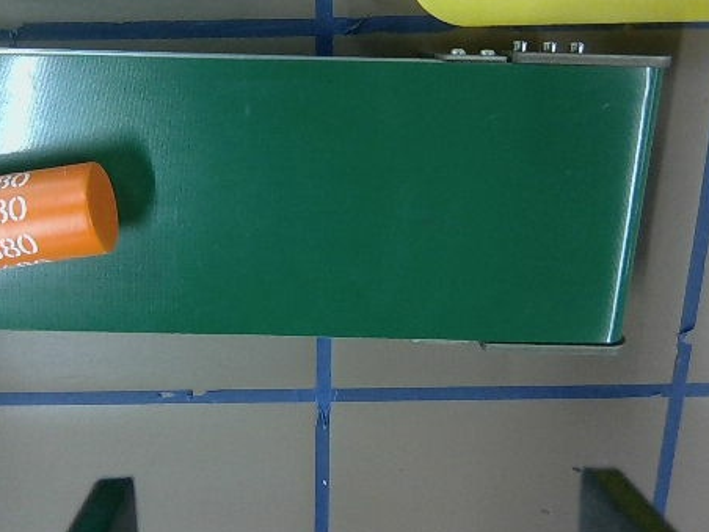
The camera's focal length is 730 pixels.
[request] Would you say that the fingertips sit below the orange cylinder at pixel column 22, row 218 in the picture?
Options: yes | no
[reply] yes
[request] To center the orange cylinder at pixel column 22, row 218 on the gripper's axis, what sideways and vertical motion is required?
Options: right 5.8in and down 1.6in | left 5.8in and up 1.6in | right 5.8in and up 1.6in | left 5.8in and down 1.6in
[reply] left 5.8in and up 1.6in
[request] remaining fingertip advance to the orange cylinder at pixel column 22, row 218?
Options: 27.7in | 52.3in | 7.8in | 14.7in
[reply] 7.8in
